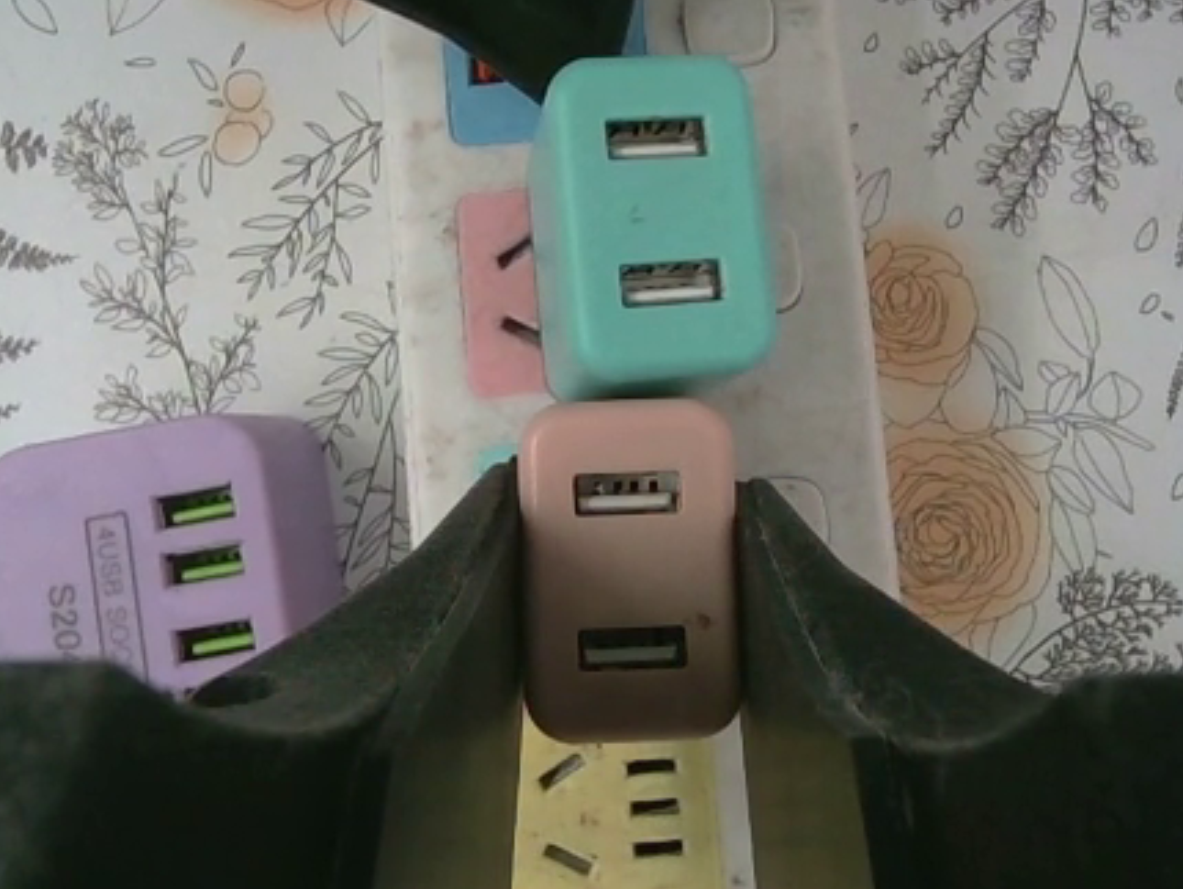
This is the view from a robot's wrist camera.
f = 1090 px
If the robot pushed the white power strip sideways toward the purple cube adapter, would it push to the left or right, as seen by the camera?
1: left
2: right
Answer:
1
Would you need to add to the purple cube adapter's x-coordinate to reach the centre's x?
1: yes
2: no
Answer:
1
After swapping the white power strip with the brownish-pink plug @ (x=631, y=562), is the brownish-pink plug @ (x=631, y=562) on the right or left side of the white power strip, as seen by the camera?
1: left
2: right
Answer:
2
